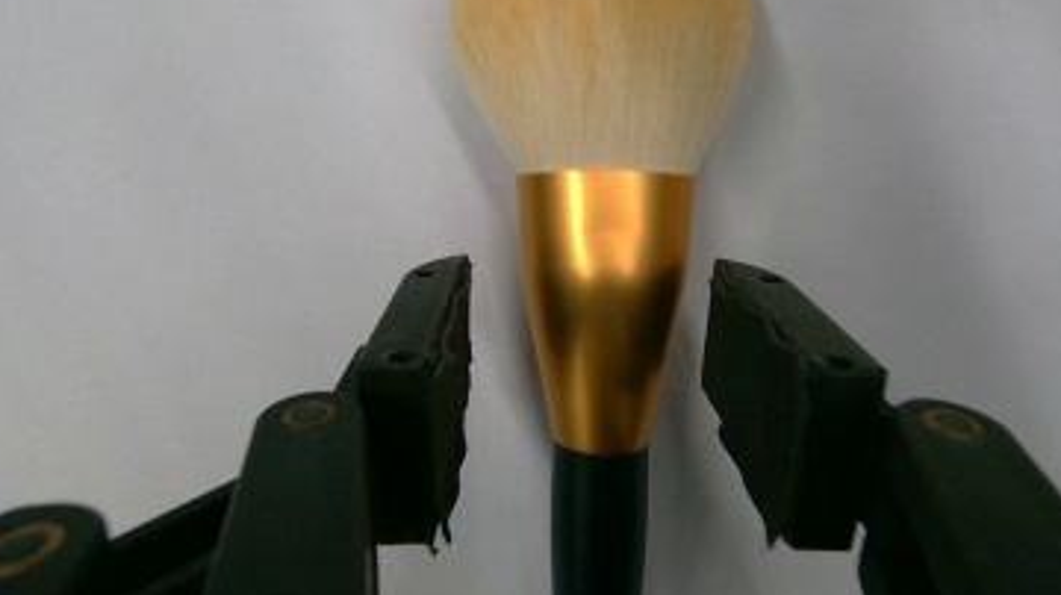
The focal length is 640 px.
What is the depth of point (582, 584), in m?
0.09
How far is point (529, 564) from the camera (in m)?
0.12
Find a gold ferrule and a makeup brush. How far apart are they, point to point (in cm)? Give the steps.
Gold ferrule: at (602, 219), depth ≈ 8.3 cm
Makeup brush: at (602, 7), depth ≈ 7.3 cm
Difference across the image ≈ 2.4 cm
Depth difference = 8.3 - 7.3 = 1.0 cm
Total distance = sqrt(difference across the image^2 + depth difference^2) = sqrt(2.4^2 + 1.0^2) = 2.6 cm
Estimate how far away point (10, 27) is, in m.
0.13
